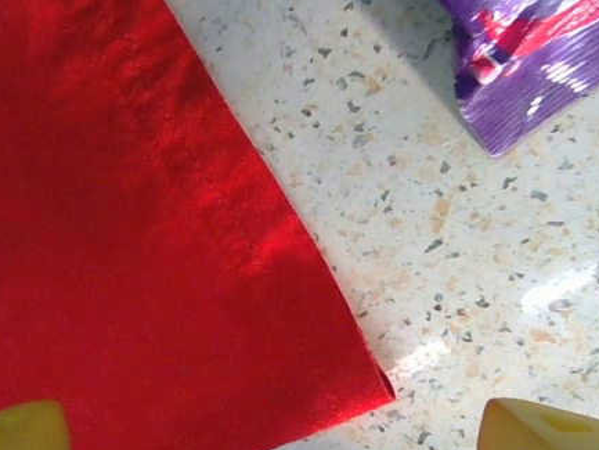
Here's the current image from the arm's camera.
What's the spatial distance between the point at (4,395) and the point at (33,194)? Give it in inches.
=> 2.5 inches.
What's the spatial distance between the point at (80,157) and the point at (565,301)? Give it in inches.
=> 4.8 inches.
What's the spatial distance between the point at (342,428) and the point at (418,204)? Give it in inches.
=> 2.5 inches.
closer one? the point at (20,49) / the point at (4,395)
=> The point at (20,49).
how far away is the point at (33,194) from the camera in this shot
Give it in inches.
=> 5.4 inches.
